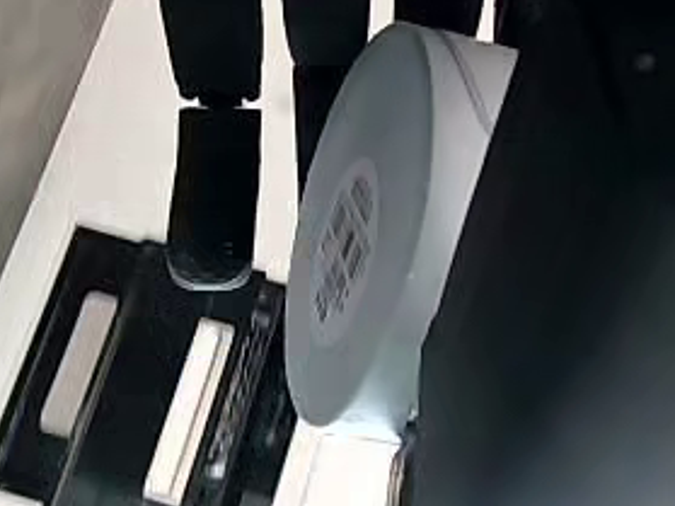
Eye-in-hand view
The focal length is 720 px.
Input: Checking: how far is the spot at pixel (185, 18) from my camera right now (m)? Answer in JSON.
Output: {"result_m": 0.132}
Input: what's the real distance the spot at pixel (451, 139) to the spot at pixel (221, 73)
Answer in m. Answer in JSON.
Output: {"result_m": 0.069}
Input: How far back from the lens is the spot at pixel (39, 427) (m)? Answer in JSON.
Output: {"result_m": 1.594}
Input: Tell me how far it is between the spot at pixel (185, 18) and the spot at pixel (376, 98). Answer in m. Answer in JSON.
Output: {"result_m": 0.047}
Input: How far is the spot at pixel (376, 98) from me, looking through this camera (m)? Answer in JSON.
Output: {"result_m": 0.105}
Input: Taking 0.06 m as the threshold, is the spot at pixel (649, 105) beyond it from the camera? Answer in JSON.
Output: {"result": false}
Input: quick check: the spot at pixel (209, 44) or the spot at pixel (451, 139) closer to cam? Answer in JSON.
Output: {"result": "spot at pixel (451, 139)"}
